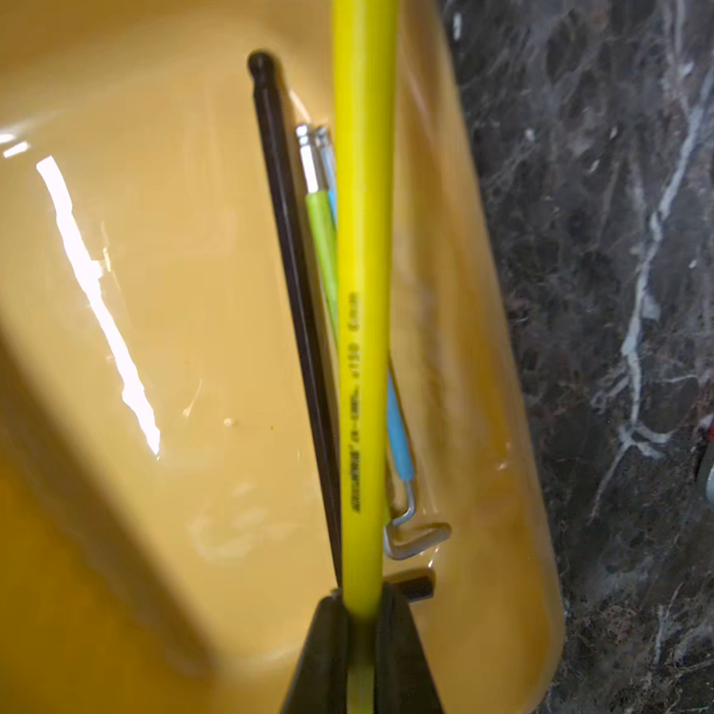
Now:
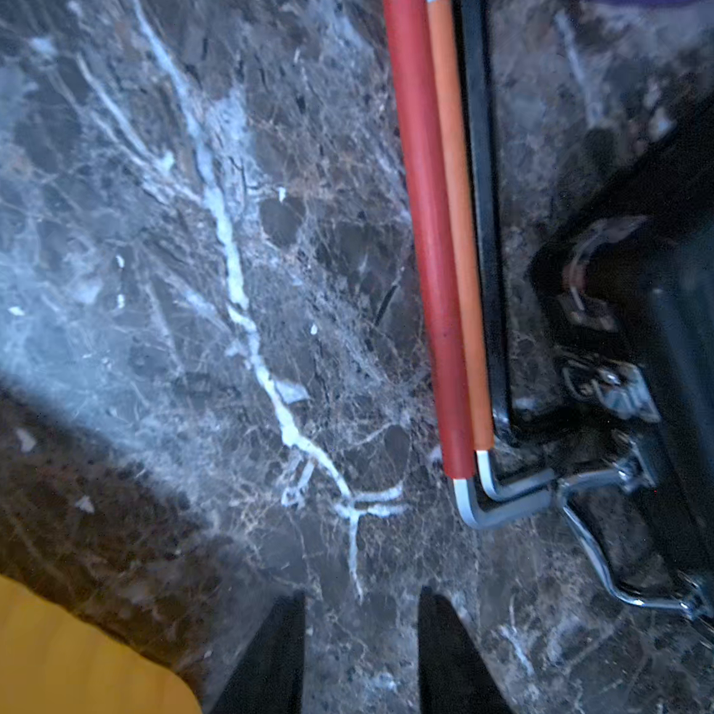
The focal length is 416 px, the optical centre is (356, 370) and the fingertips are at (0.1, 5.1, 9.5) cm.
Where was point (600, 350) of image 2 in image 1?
out of view
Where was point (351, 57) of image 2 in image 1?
out of view
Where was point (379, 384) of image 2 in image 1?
[705, 337]
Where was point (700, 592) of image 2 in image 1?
out of view
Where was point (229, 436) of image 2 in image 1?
[592, 322]
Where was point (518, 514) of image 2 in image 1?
out of view
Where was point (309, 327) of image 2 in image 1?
[691, 260]
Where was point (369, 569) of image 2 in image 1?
[609, 497]
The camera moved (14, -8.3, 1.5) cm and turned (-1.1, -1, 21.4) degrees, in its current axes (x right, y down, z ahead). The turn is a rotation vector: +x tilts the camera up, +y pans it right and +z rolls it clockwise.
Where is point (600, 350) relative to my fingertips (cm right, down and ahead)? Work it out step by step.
In image 1: out of view, so can't triangulate
Estimated depth ~ 16.1 cm
Right of the camera = (x - centre x) * depth / focal length = (600 - 356) * 16.1 / 416 = 9.4 cm
Down from the camera = (y - centre y) * depth / focal length = (350 - 370) * 16.1 / 416 = -0.8 cm
Offset = (right, down, depth) - fingertips = (9.4, -0.8, 16.1) - (0.1, 5.1, 9.5) = (9.3, -5.9, 6.6) cm
Would the fingertips close on that exact spot? no
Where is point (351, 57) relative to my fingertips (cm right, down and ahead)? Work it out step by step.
In image 1: out of view, so can't triangulate
Estimated depth ~ 14.4 cm
Right of the camera ~ -0.2 cm
Down from the camera ~ -10.1 cm
Offset = (right, down, depth) - fingertips = (-0.2, -10.1, 14.4) - (0.1, 5.1, 9.5) = (-0.3, -15.2, 4.9) cm
Would the fingertips close on that exact spot? no
